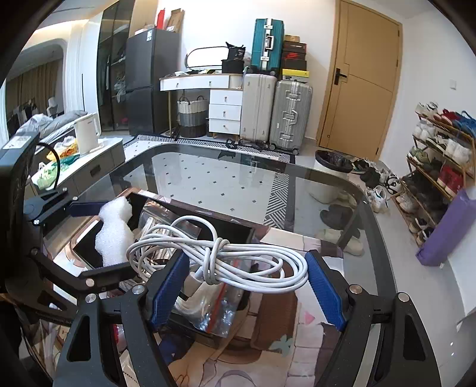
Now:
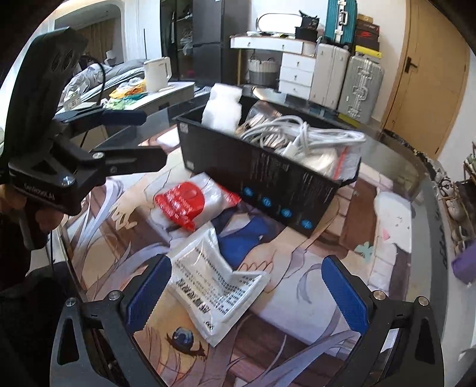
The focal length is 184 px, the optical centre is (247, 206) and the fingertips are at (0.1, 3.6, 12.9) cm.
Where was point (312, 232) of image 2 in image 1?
[220, 343]
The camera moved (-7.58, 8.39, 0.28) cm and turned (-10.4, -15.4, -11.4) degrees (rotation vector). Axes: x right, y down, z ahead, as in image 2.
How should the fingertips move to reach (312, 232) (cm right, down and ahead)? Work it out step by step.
Same point in image 1: (220, 343)
Lens distortion: too large to triangulate
Depth ≈ 16.8 cm
Right of the camera ≈ 6.3 cm
Down from the camera ≈ 2.5 cm
From the fingertips = (right, down, depth) - fingertips = (6.3, 2.5, 16.8) - (0.1, 3.6, 12.9) = (6.2, -1.1, 3.9) cm
Between the fingers? no
